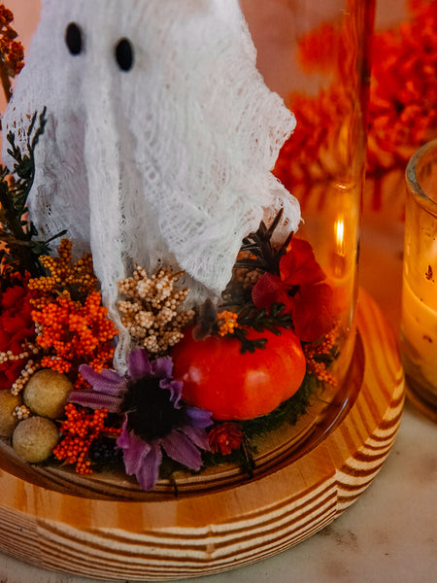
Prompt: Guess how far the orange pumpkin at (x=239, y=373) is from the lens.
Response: 34.8 centimetres from the camera.

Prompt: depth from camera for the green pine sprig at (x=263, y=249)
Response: 36.2 centimetres.

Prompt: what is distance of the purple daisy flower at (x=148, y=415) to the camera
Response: That's 35.1 centimetres.

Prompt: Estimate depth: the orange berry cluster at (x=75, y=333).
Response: 35.7 centimetres or so.

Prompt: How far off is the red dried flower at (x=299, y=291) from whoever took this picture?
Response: Maybe 36.8 centimetres.

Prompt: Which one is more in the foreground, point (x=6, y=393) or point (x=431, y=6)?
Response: Point (x=6, y=393) is the nearer one.

